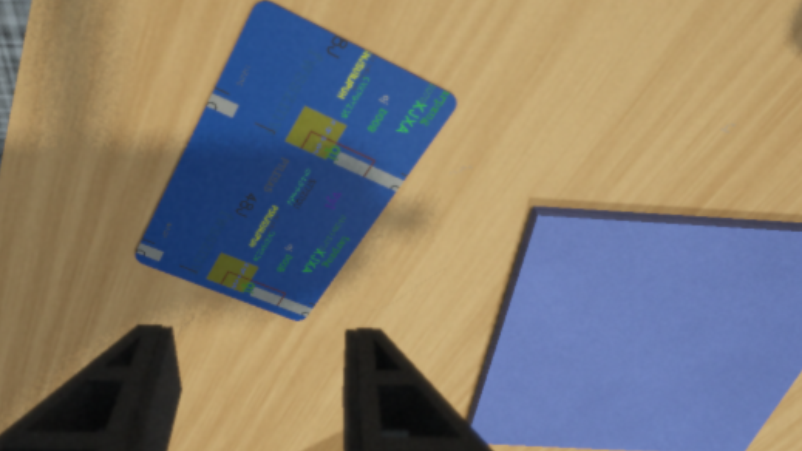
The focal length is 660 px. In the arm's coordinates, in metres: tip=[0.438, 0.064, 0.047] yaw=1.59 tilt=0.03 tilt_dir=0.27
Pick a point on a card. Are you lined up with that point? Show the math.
Card: at (291, 164)
Going straight down, the gripper lands at: (283, 147)
Error right in the picture ≈ 0.002 m
Error up in the picture ≈ -0.005 m
Picture right, in the arm's axes = (cos(yaw), sin(yaw)) = (cos(1.59), sin(1.59)) = (-0.019, 1.000)
Picture up, in the arm's axes = (-sin(yaw), cos(yaw)) = (-1.000, -0.019)
Move = error right × picture right + error up × picture up = 0.002 × (-0.019, 1.000) + (-0.005) × (-1.000, -0.019) = (0.005, 0.002) m
Goal = tip + move = (0.438, 0.064) + (0.005, 0.002) = (0.443, 0.066) m
Length of the move = √(0.005² + 0.002²) = 0.005 m
Lined up (within 0.02 m)? 0.005 < 0.02, so yes
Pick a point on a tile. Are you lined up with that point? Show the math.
Tile: at (662, 328)
Going straight down, the gripper lands at: (283, 147)
Error right in the picture ≈ 0.112 m
Error up in the picture ≈ -0.058 m
Picture right, in the arm's axes = (cos(yaw), sin(yaw)) = (cos(1.59), sin(1.59)) = (-0.019, 1.000)
Picture up, in the arm's axes = (-sin(yaw), cos(yaw)) = (-1.000, -0.019)
Move = error right × picture right + error up × picture up = 0.112 × (-0.019, 1.000) + (-0.058) × (-1.000, -0.019) = (0.056, 0.113) m
Goal = tip + move = (0.438, 0.064) + (0.056, 0.113) = (0.494, 0.177) m
Length of the move = √(0.056² + 0.113²) = 0.126 m
Lined up (within 0.02 m)? 0.126 ≥ 0.02, so no
